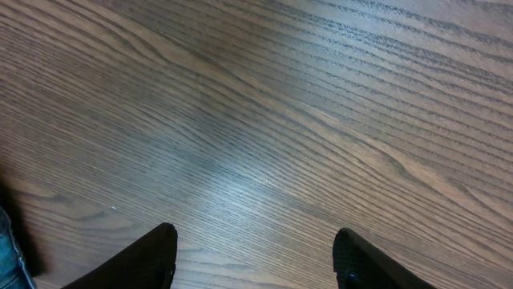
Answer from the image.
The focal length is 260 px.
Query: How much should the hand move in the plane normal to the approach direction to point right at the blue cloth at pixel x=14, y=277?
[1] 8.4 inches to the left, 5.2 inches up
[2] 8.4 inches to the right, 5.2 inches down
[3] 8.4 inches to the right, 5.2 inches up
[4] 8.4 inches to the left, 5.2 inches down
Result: [4] 8.4 inches to the left, 5.2 inches down
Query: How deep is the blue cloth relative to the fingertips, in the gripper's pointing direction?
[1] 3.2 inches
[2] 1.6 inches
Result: [1] 3.2 inches
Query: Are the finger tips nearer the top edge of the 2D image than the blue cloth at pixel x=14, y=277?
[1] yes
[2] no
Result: [1] yes
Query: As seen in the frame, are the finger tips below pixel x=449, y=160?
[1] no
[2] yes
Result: [2] yes
